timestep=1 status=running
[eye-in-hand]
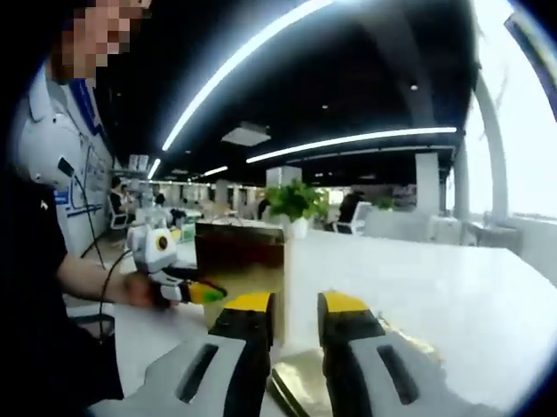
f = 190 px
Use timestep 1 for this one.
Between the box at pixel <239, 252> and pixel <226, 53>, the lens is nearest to the box at pixel <239, 252>.
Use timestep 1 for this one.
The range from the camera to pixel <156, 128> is 3.42 metres.
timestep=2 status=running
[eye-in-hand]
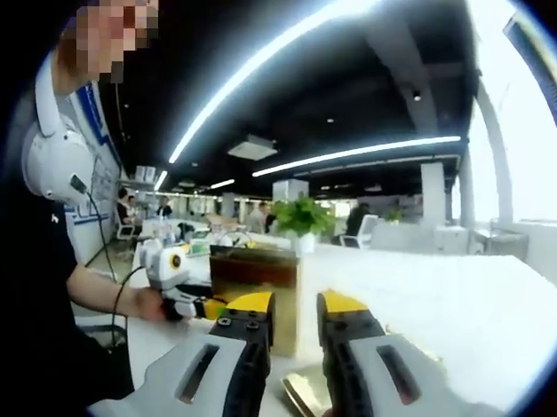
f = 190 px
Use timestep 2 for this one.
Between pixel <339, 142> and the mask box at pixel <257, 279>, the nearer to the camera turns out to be the mask box at pixel <257, 279>.
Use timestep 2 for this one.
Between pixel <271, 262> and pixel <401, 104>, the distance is 3.40 metres.
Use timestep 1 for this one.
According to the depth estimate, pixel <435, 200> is 3.69 metres from the camera.
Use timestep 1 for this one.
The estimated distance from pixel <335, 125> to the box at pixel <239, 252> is 4.04 metres.
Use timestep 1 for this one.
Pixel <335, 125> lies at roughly 3.61 metres from the camera.
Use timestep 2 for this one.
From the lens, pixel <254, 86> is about 2.37 metres away.
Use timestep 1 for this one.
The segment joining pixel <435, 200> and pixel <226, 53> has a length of 5.52 metres.
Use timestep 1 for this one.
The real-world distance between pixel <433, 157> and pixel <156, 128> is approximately 7.12 metres.
